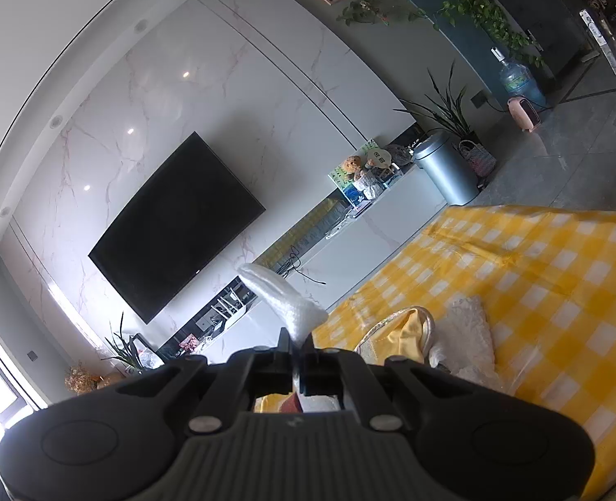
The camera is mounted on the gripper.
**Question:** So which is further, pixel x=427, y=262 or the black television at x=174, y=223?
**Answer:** the black television at x=174, y=223

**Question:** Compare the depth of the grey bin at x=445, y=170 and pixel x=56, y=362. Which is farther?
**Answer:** pixel x=56, y=362

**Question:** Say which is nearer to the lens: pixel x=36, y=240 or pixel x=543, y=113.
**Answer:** pixel x=543, y=113

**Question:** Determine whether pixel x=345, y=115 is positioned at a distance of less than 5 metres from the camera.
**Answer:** yes

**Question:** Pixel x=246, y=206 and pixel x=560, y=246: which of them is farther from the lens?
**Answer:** pixel x=246, y=206

